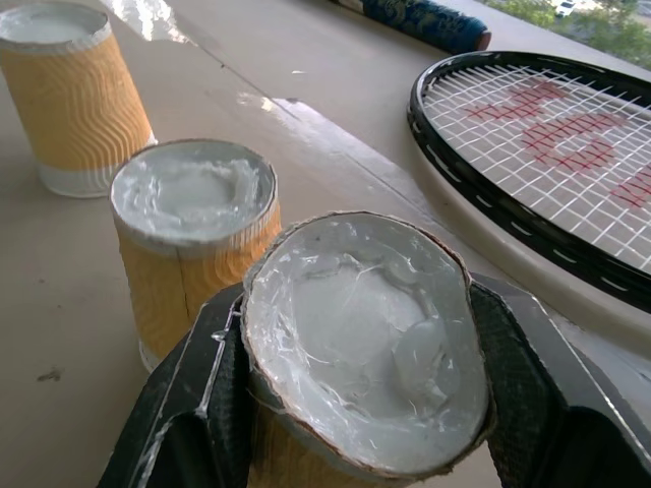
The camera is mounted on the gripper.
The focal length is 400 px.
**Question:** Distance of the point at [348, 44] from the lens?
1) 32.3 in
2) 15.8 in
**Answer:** 2

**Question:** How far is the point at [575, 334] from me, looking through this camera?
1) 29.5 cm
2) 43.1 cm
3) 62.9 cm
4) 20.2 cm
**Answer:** 4

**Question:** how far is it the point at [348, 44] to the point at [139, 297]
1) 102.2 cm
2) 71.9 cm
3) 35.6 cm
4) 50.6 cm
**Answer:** 3

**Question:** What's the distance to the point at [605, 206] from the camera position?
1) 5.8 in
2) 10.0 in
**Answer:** 2

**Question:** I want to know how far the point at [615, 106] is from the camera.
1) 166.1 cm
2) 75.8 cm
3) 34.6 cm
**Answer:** 3

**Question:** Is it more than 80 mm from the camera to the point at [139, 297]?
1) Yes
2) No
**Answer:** 1

